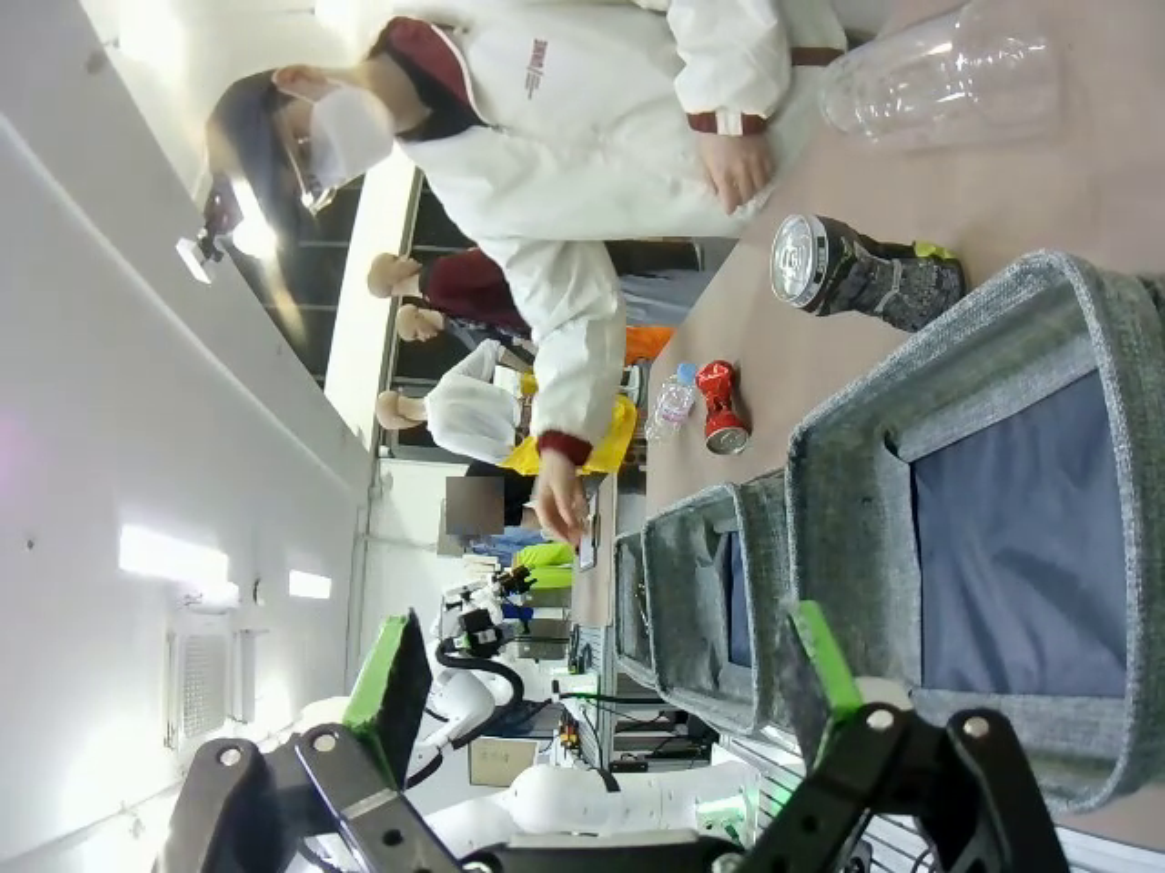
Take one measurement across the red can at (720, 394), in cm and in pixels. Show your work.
True span ≈ 12.1 cm
Opposite edges: (715, 360), (730, 454)
Span in the image = sqrt((730 - 715)^2 + (454 - 360)^2) = 95 px
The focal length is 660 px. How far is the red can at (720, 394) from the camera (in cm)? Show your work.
Depth = focal length * true span / span in the image = 660 * 12.1 / 95 = 84.1 cm
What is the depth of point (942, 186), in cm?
39.8
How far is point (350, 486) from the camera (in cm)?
510.5
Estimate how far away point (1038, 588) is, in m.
0.29
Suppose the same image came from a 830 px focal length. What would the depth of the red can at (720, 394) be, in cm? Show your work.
Depth = focal length * true span / span in the image = 830 * 12.1 / 95 = 105.7 cm
